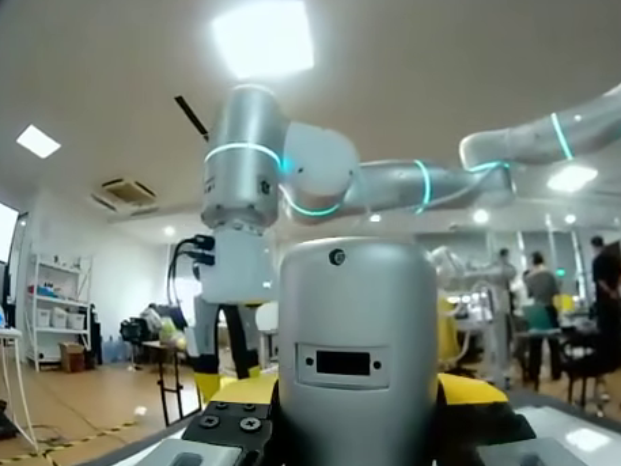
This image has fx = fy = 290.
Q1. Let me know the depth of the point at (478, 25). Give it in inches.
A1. 51.0in

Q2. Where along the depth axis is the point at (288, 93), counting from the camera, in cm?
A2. 217.5cm

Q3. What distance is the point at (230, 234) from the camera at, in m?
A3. 0.314m

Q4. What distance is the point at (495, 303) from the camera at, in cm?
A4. 163.5cm

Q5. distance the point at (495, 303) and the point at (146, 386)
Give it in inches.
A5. 153.6in

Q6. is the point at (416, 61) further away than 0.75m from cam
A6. yes

